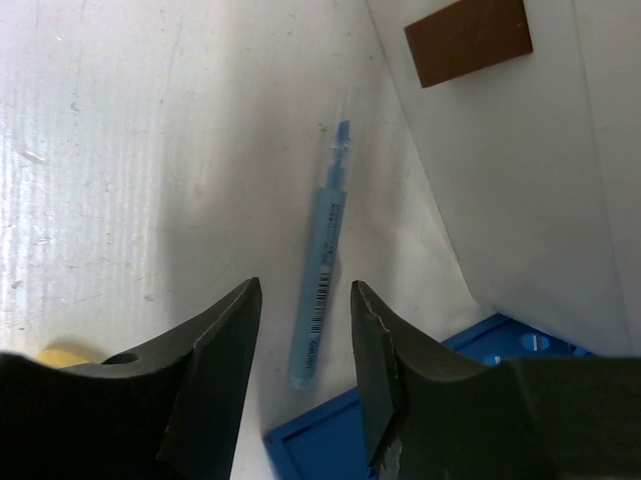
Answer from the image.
the blue pen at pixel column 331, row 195 left-right offset from the gripper axis	Right: 1 cm
gripper advance to level with the blue pen	3 cm
